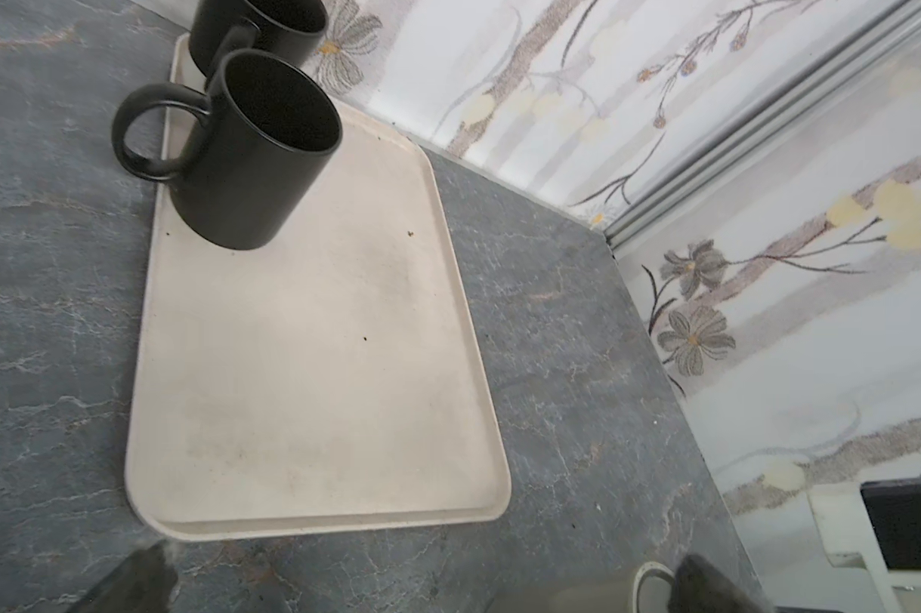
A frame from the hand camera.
Q: With columns numbered from the left edge, is the column shift that would bring the black mug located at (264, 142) to the centre negative or positive?
A: positive
Q: If the camera had to face away from the black mug, which way would it rotate, right or left?
A: right
